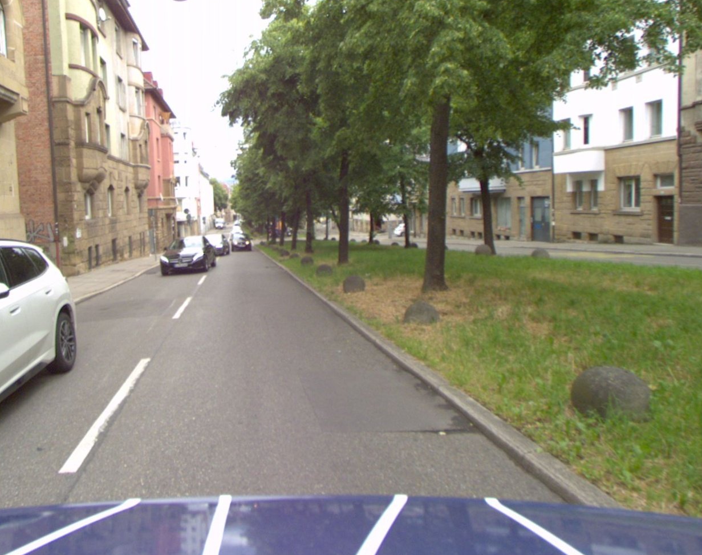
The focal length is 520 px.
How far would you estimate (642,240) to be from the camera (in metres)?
27.6

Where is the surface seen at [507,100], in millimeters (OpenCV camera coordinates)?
(2492, -3022, 9476)

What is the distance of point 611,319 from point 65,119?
1875cm

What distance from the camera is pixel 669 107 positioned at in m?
25.3

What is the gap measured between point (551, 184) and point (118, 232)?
25136 millimetres

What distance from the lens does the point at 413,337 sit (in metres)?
7.53

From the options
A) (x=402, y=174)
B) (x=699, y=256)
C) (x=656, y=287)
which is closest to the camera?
(x=656, y=287)

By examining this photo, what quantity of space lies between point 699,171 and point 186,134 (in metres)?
58.0

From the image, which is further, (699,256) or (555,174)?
(555,174)

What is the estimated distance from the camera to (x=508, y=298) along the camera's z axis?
9563mm

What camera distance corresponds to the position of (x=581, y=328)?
7.49 m

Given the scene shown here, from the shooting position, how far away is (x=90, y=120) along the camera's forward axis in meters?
19.4

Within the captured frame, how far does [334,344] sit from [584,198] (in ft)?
90.5

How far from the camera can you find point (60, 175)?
18.1m

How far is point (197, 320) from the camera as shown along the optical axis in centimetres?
941

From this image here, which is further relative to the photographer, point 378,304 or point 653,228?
point 653,228

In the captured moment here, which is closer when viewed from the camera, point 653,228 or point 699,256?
point 699,256

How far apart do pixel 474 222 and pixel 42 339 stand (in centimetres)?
4106

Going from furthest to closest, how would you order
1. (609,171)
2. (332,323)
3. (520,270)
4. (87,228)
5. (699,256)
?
(609,171)
(699,256)
(87,228)
(520,270)
(332,323)

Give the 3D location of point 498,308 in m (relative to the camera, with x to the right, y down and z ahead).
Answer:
(2.16, 0.45, 9.09)

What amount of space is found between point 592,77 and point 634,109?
79.4 ft

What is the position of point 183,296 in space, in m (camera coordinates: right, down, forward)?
(-4.41, 0.52, 12.90)

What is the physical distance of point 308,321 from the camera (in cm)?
955
